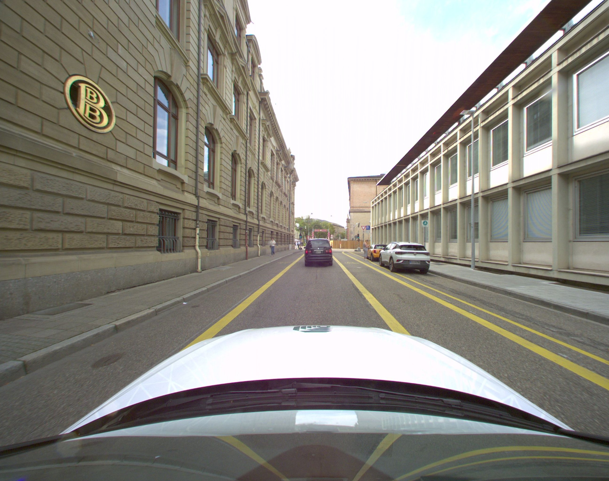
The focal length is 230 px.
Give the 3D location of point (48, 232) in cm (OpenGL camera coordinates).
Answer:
(-546, 14, -478)

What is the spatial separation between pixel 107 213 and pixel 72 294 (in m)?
2.10

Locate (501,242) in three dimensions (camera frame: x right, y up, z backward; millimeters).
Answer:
(9522, -140, -11236)

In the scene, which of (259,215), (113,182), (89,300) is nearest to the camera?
(89,300)

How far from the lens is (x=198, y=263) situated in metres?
10.4

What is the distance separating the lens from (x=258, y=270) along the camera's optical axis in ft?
42.3

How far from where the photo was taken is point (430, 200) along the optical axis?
18.1m

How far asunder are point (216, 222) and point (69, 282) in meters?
8.17

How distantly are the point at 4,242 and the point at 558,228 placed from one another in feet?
49.7

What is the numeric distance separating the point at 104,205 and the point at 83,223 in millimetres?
812

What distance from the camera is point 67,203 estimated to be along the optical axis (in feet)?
16.7

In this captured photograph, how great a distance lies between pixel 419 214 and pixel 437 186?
10.1 ft

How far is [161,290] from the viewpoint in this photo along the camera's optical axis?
6868mm

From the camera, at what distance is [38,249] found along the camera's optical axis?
4.56 m

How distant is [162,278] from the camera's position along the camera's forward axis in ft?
26.4

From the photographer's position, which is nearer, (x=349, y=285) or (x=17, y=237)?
(x=17, y=237)

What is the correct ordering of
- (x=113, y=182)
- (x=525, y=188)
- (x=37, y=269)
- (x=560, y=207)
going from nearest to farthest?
(x=37, y=269), (x=113, y=182), (x=560, y=207), (x=525, y=188)

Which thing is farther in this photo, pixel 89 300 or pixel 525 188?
pixel 525 188

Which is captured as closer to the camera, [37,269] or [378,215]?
[37,269]

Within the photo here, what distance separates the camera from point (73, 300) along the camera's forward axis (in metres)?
5.16

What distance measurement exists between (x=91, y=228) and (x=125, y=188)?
1.54m

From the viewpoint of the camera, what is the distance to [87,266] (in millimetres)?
5482

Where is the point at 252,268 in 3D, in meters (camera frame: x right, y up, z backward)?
(-3.21, -1.65, -12.97)
